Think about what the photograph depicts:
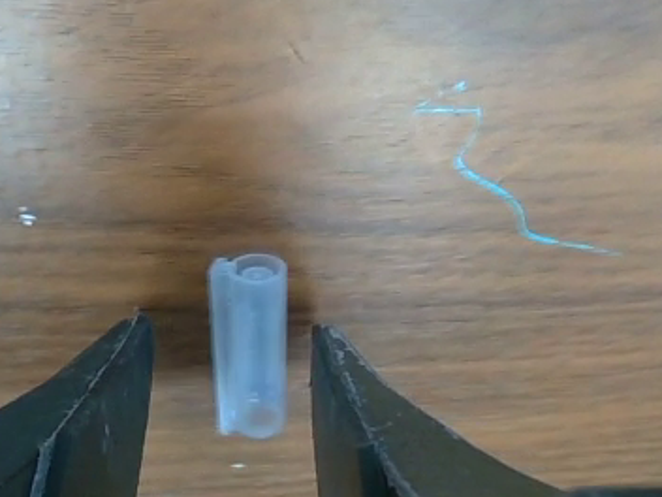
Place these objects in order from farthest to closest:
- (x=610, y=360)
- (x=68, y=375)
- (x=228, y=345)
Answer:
(x=610, y=360)
(x=228, y=345)
(x=68, y=375)

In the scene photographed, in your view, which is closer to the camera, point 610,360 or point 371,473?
point 371,473

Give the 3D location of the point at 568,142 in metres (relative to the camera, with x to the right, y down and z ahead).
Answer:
(0.047, -0.021, 0.149)

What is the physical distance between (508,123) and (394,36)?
1.17 inches

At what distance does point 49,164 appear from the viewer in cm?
13.1

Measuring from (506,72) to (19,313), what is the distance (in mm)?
107

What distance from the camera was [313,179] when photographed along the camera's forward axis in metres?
0.143

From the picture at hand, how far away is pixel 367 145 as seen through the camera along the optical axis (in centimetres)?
14.2

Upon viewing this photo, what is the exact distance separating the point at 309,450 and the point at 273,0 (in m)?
0.105

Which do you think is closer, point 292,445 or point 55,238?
point 55,238

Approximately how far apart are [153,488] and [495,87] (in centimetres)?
11.9

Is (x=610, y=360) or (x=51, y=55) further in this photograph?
(x=610, y=360)

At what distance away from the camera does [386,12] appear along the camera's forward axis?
0.130m

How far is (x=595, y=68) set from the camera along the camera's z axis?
143 millimetres

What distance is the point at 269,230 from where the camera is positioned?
0.146m

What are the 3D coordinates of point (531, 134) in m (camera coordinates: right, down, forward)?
(0.039, -0.022, 0.147)

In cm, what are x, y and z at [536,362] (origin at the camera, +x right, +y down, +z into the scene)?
(4.8, 2.6, 17.6)

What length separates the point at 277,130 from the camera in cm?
13.6

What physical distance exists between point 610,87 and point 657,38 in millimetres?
12

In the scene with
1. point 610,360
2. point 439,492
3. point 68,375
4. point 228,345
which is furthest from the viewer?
point 610,360

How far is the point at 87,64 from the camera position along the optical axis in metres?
0.124

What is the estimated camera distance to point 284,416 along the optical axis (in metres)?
0.168
